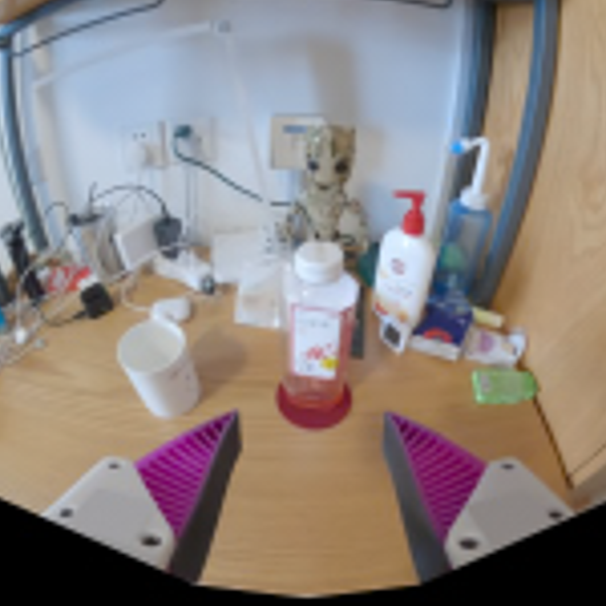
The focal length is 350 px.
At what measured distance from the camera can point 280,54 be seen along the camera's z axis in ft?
1.449

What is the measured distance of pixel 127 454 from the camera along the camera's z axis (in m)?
0.329

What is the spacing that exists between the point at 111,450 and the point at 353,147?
0.465 metres

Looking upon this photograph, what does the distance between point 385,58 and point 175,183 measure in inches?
16.37

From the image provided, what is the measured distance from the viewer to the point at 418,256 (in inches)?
15.68

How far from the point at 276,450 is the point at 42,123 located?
2.273 ft

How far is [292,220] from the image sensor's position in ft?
1.689

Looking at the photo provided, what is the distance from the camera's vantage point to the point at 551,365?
35.2cm

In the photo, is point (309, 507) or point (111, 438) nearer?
point (309, 507)

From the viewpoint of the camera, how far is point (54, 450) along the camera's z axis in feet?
1.030

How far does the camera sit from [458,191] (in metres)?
0.563

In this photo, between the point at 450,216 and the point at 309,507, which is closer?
the point at 309,507

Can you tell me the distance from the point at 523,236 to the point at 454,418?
25.8 cm

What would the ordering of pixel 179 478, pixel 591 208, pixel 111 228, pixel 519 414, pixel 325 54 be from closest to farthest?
pixel 179 478 < pixel 591 208 < pixel 519 414 < pixel 325 54 < pixel 111 228

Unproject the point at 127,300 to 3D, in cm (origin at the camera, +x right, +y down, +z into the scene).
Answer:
(-28.1, 0.1, 51.8)

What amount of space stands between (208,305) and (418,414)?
1.085 ft

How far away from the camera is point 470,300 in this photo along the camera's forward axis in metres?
0.519

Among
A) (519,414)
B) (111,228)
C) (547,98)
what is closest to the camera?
(547,98)

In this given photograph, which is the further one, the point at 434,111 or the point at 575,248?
the point at 434,111

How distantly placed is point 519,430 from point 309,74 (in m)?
0.579

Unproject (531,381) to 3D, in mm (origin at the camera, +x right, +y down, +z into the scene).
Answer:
(294, 108, 380)

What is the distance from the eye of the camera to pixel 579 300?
30.0 centimetres

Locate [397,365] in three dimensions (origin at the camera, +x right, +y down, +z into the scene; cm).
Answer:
(11.9, 8.0, 43.3)
